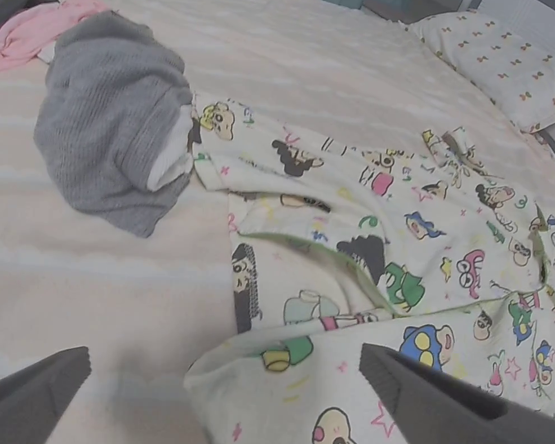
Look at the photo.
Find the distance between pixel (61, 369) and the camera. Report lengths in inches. About 2.6 inches.
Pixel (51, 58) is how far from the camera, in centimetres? 27.4 centimetres, roughly.
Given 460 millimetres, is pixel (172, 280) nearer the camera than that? yes
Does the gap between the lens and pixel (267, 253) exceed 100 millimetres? yes
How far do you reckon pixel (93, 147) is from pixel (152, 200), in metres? They're about 0.058 metres apart.
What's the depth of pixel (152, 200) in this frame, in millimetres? About 203 millimetres.
